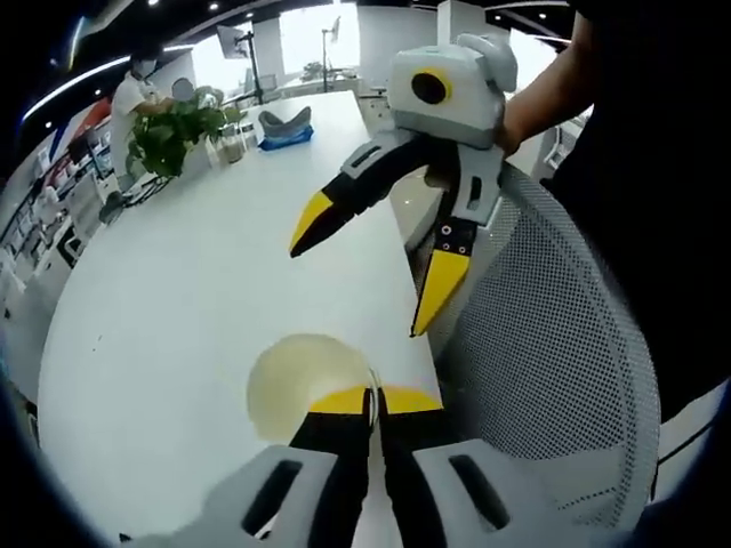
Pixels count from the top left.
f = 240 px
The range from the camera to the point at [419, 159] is 7.0 inches.
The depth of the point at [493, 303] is 10.2 inches.
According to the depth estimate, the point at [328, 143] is 24.9 inches from the camera.
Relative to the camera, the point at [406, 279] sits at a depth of 12.3 inches.
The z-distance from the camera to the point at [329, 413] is 3.3 inches.
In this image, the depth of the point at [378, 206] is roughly 16.4 inches.
